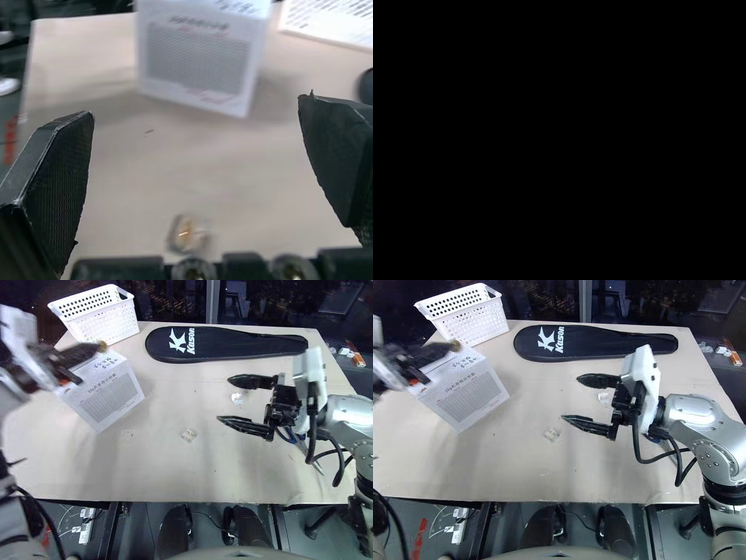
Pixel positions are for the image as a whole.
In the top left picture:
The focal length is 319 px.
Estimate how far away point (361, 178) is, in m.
0.070
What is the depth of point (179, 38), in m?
0.397
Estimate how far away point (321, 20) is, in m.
0.582
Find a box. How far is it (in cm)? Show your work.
Location: (202, 43)
Edges: (136, 25), (260, 54)
Size in pixels = √((260 − 136)² + (54 − 25)²) = 127 px
Physical size ≈ 16.3 cm
Depth = focal length × physical size ÷ size in pixels = 319 × 16.3 ÷ 127 = 40.9 cm
